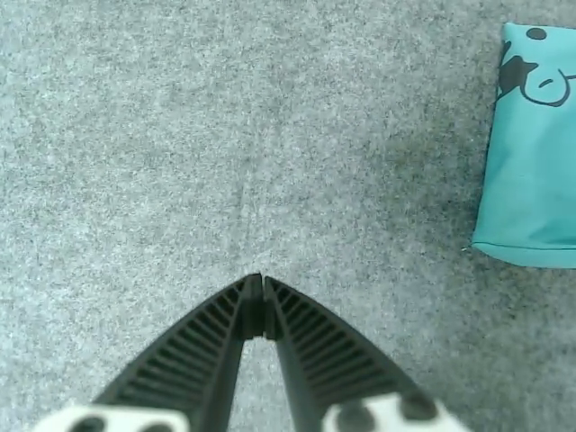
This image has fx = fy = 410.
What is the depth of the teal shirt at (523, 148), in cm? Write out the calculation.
True size ≈ 14.2 cm
Endpoints: (523, 25), (523, 265)
Size in pixels = 265 - 25 = 240 px
Distance from the camera = focal length · true size / size in pixels = 410 · 14.2 / 240 = 24.3 cm
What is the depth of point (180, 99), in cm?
27.9
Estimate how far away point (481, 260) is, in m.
0.259
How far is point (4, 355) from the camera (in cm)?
28.3
